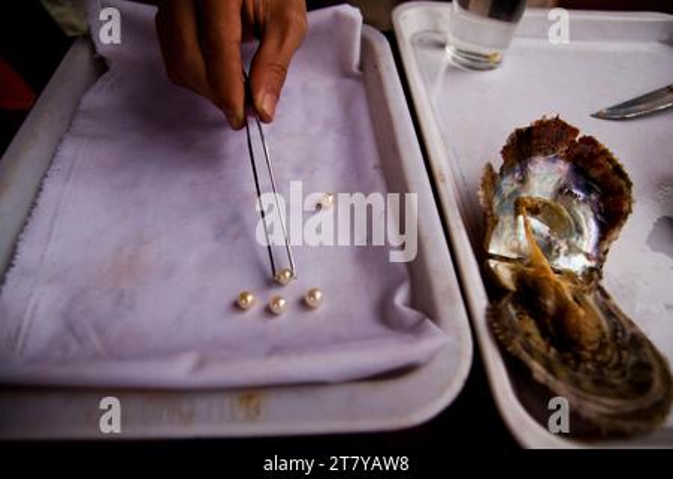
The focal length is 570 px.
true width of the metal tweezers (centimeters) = 1.0
